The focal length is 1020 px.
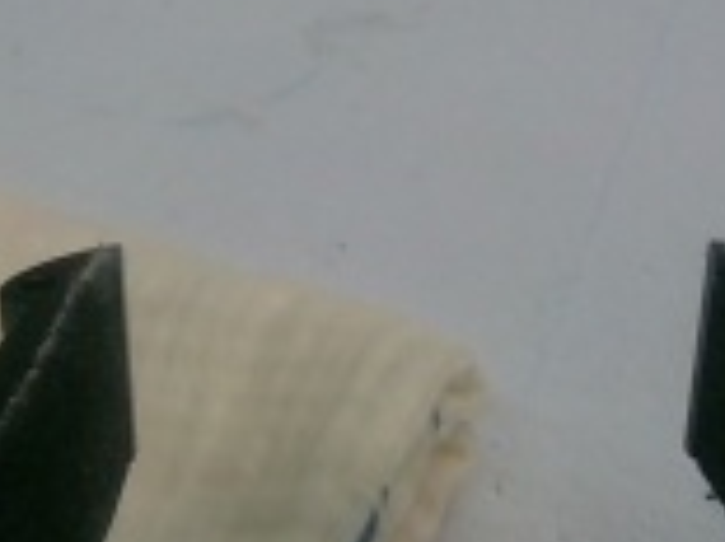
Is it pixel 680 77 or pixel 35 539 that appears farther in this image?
pixel 680 77

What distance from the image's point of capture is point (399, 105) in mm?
229

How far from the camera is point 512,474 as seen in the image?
0.545 ft

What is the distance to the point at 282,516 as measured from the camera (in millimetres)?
134

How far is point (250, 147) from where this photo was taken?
22.1 cm

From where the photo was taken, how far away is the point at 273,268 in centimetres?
19.8

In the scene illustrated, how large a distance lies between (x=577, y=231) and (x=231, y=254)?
0.068 m

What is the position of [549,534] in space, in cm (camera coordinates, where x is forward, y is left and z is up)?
(15.9, -2.9, -4.1)

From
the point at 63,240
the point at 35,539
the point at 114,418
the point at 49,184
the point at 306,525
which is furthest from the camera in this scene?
the point at 49,184

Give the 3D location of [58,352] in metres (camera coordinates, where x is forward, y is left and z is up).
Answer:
(0.086, 0.026, -0.007)

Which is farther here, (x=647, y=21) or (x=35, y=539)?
(x=647, y=21)

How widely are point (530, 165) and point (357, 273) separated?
0.046 metres

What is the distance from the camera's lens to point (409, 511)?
0.148 m

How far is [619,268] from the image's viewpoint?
19.5cm

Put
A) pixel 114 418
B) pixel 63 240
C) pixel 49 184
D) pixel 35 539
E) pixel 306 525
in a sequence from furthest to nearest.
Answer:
pixel 49 184, pixel 63 240, pixel 306 525, pixel 114 418, pixel 35 539

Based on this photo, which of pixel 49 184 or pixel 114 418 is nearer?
pixel 114 418

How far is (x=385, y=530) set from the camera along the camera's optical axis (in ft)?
0.442

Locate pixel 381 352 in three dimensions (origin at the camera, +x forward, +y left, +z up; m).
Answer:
(0.150, -0.003, -0.012)

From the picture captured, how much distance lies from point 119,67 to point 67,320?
16.6cm

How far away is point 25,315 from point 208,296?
0.257ft

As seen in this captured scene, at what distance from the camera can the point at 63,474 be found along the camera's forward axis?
85 millimetres

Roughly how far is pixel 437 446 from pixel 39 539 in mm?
81

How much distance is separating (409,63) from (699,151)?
6.8 centimetres
